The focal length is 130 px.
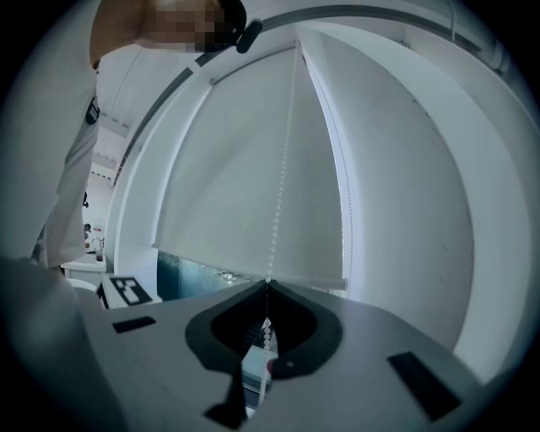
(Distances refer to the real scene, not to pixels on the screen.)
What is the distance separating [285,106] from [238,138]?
0.193 metres

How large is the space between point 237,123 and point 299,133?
0.260 meters

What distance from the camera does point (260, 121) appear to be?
365 mm

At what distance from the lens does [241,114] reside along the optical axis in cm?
41.3

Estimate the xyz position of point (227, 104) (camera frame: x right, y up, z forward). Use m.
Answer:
(-0.210, 0.564, 0.490)

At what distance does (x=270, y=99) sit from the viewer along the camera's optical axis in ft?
1.229

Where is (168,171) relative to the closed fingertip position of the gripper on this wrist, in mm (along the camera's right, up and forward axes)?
(-532, 297, 442)

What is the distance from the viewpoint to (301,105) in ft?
1.048

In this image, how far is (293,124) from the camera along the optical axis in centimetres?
31.5

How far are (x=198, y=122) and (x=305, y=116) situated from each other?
614mm

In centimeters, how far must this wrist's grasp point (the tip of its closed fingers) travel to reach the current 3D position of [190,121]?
98.6

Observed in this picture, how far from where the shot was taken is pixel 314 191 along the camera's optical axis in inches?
10.09

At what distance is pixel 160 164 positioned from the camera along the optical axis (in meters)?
0.513

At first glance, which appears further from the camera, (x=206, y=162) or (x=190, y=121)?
(x=190, y=121)

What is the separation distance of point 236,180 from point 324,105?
1.152 feet

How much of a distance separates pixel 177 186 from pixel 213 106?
1.650 ft

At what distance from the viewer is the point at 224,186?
1.179ft

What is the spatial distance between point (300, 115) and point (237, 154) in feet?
0.748

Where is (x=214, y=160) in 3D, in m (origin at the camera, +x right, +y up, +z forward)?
(-0.191, 0.198, 0.401)

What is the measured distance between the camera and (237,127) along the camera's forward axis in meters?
0.397

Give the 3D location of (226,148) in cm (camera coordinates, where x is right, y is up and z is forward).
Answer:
(-14.7, 23.4, 39.0)
